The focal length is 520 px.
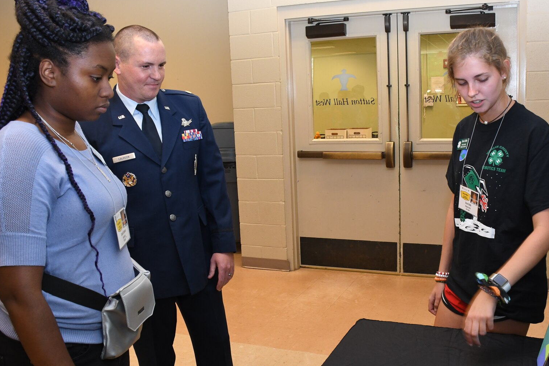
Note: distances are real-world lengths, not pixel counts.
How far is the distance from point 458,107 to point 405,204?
0.84m

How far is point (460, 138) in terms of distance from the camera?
1.64m

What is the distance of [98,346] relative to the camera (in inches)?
50.1

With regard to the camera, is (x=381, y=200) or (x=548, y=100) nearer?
(x=548, y=100)

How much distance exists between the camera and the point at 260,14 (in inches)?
165

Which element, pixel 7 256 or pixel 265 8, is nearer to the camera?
pixel 7 256

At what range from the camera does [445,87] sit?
382cm

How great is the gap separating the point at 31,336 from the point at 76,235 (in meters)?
0.22

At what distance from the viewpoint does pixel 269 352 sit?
2.92m

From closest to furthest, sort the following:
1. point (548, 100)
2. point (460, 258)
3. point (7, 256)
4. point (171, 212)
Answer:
point (7, 256)
point (460, 258)
point (171, 212)
point (548, 100)

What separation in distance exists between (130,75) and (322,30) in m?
2.50

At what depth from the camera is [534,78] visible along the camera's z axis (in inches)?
136

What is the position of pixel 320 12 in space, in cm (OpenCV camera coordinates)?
(35, -130, 400)

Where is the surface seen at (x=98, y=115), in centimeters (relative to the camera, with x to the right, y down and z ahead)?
(-42, -16, 130)

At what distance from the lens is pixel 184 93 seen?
6.72ft

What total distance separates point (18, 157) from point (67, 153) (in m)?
0.12

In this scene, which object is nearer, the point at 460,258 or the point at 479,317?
the point at 479,317

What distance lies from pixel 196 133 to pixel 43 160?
2.75 ft

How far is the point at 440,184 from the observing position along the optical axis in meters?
3.92

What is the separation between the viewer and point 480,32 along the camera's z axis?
1445 millimetres

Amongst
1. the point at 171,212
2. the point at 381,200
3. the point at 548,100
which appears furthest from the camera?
the point at 381,200

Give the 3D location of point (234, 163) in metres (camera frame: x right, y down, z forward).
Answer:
(-0.37, -0.18, 4.85)

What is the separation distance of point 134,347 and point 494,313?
3.97ft
